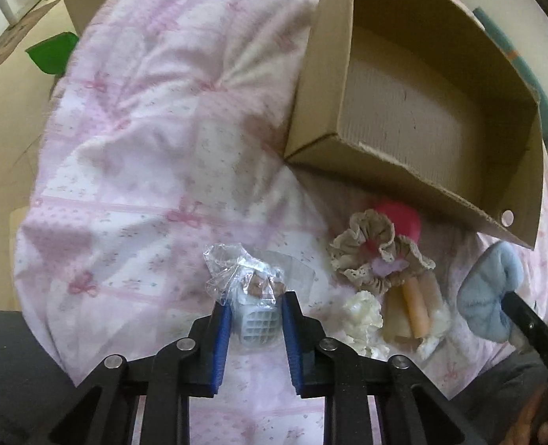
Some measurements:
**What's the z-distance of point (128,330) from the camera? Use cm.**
12.5 centimeters

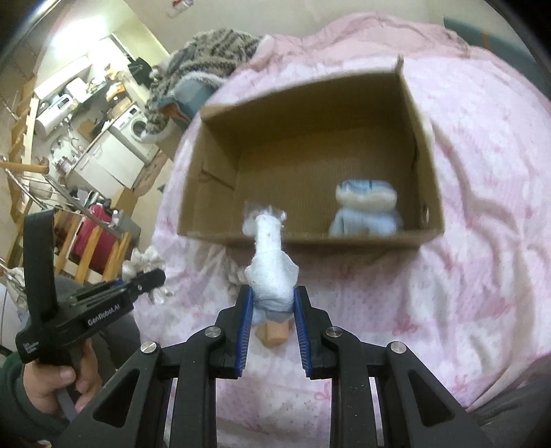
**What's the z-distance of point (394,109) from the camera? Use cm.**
20.2 centimeters

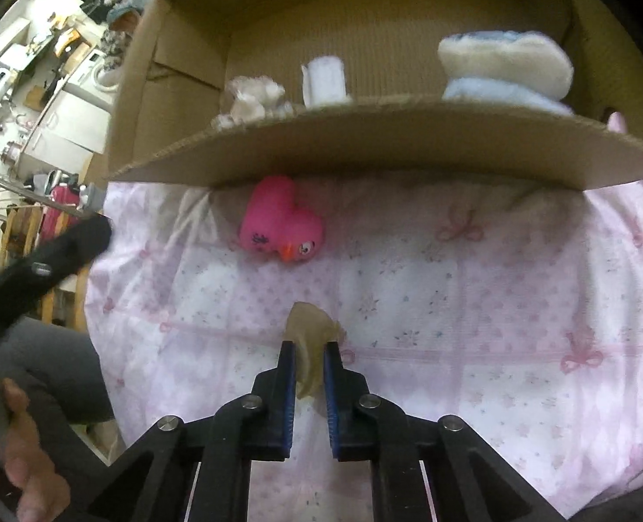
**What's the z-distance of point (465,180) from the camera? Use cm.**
12.4 centimeters

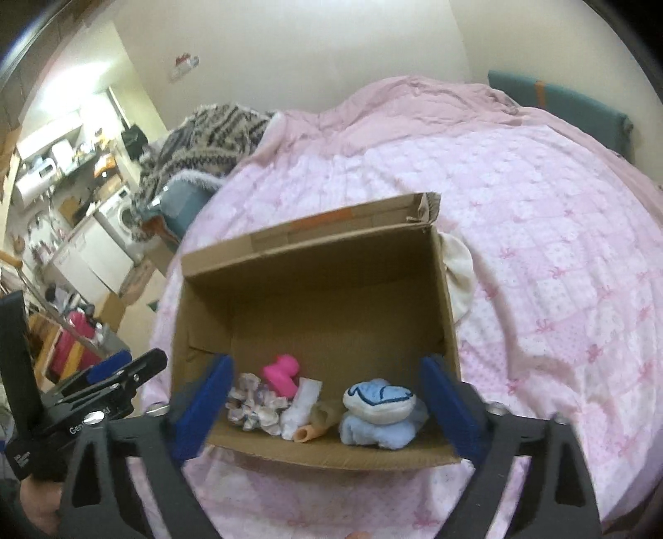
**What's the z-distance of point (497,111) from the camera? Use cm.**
73.1 centimeters

